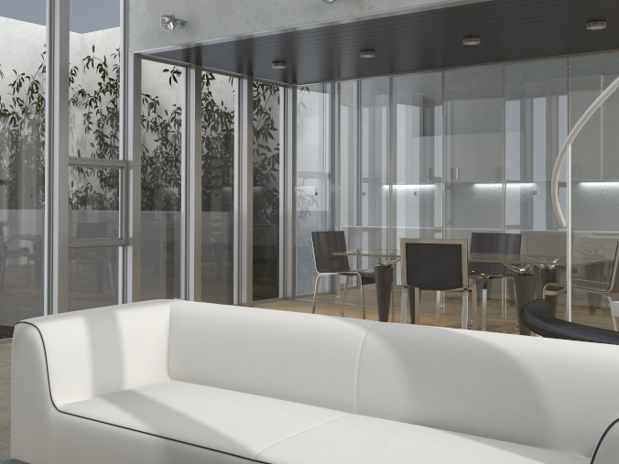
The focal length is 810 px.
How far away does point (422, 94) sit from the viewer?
9.15 metres

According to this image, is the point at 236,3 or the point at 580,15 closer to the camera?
the point at 580,15

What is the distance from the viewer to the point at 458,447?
2.78m

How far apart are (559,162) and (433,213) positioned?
5226 mm

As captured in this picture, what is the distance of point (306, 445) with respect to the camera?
277 centimetres

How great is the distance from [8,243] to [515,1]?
455 cm

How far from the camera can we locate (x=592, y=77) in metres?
8.14

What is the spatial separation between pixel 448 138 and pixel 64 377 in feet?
21.0

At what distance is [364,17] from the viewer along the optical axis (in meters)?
6.44

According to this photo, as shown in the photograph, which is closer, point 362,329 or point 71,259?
point 362,329

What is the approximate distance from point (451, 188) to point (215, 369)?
19.0 ft

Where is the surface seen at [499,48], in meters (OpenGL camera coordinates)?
(1.81, 1.76, -7.84)

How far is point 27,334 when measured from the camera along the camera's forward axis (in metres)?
3.31

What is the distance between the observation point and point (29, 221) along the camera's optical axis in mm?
7000

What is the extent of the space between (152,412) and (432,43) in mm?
5357

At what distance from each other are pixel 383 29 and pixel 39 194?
3.35 metres

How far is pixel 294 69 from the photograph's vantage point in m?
8.93

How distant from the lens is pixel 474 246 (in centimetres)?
827

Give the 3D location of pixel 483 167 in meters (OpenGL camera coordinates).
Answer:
(1.85, 0.69, -8.80)

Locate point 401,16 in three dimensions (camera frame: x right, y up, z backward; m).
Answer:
(0.73, 1.72, -6.45)

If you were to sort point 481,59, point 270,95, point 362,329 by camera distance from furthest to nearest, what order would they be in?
point 270,95 → point 481,59 → point 362,329

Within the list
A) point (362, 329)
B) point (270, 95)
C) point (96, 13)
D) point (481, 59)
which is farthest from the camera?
point (270, 95)

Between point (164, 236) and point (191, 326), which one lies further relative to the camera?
point (164, 236)
